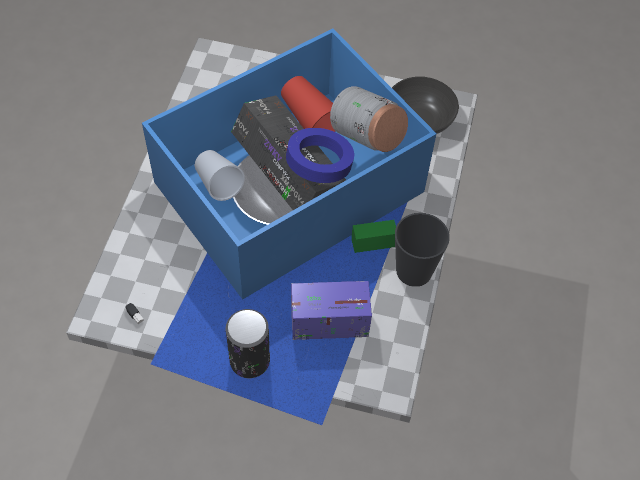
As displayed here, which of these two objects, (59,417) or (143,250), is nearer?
(143,250)

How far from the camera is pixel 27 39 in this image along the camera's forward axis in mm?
2975

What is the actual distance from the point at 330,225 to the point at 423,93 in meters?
0.402

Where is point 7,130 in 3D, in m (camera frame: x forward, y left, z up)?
(2.772, 0.940, 0.329)

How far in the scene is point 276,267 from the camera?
1.565 metres

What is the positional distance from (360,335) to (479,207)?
1224 millimetres

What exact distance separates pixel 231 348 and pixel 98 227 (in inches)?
50.53

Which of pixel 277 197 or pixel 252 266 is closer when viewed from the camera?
pixel 252 266

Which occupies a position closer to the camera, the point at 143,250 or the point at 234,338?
the point at 234,338

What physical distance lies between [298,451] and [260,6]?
1547 millimetres

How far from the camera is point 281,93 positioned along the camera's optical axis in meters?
1.675

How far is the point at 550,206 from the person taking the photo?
2676 mm

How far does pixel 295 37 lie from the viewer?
3013mm

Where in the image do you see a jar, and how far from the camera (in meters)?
(369, 119), 1.540 meters

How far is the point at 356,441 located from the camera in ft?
7.469

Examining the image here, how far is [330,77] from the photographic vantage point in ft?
5.855

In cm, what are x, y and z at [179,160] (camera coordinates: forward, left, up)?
(168.8, 25.7, 14.6)

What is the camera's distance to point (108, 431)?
2.273 metres

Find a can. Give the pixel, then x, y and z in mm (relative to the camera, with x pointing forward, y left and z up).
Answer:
(248, 343), at (1396, 108, -157)
